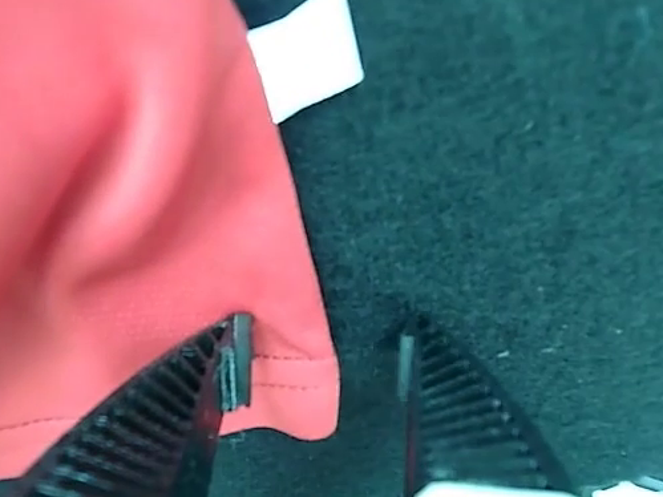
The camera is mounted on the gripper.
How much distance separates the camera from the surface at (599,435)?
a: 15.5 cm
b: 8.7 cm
a
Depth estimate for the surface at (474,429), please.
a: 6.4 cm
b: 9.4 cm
b
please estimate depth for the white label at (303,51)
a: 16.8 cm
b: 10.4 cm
b
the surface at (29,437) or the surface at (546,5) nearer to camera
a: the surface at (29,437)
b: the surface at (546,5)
b
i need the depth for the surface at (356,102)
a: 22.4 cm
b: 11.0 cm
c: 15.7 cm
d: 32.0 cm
b
